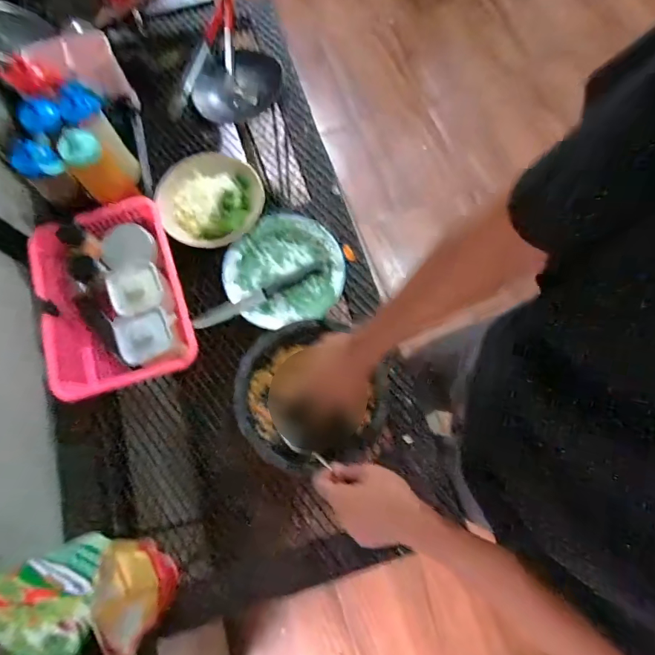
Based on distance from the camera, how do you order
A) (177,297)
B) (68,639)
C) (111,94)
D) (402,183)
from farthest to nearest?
1. (402,183)
2. (111,94)
3. (177,297)
4. (68,639)

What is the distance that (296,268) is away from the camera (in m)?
0.772

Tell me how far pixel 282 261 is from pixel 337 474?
16.21 inches

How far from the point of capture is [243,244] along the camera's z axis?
30.84 inches

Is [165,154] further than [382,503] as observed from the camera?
Yes

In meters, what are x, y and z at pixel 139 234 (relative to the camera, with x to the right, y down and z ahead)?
(-0.325, -0.161, 0.718)

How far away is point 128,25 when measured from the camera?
0.853 metres

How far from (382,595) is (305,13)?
2.386 metres

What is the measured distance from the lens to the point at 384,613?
50.32 inches

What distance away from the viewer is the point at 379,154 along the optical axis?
70.39 inches

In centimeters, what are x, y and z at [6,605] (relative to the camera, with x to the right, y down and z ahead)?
(-34.2, 29.6, 44.2)

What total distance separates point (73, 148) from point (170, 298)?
0.889 feet

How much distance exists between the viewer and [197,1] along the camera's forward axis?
3.242 ft

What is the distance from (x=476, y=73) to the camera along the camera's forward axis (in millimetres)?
1878

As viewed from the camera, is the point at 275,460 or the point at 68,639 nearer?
the point at 68,639

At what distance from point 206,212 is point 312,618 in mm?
1217

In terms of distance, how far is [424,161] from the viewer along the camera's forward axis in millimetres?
1790

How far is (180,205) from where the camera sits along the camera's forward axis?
0.790 meters

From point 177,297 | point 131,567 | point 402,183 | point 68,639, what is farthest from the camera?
point 402,183

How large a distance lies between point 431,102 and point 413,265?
0.853 meters

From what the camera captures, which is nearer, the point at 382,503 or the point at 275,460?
the point at 382,503

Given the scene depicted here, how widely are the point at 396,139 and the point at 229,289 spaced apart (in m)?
1.367

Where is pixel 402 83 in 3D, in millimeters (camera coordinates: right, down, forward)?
(335, -1094, 1862)
